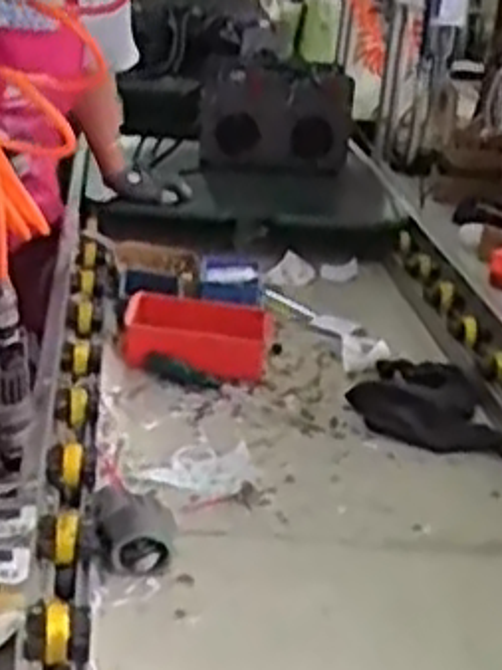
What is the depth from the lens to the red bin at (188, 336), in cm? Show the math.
Edge pixels: (122, 325), (271, 345)
Real span parallel to the image plane: about 20.9 cm
Span in the image = sqrt((271 - 122)^2 + (345 - 325)^2) = 150 px
Focal length: about 1170 px
Distance from the camera = focal length * real span / span in the image = 1170 * 20.9 / 150 = 163.0 cm
